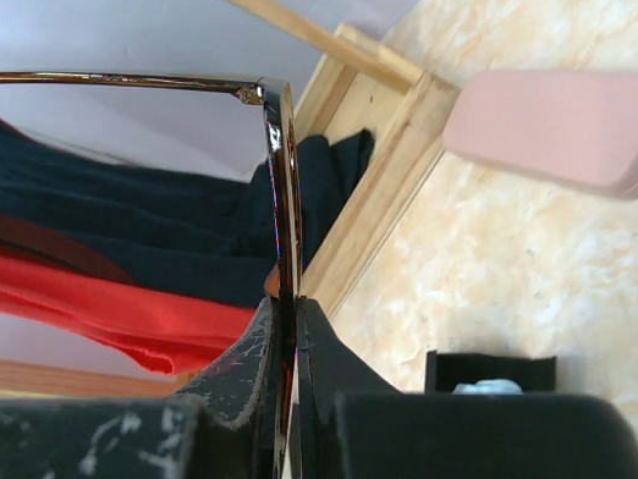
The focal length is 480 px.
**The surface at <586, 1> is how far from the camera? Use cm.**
roughly 35.3 cm

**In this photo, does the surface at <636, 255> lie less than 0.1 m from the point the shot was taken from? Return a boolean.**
false

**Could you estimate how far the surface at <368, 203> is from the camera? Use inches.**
roughly 17.4 in

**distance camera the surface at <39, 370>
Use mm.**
roughly 598 mm

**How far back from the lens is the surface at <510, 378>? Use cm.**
roughly 31.2 cm

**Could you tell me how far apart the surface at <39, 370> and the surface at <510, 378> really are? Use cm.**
roughly 56.5 cm

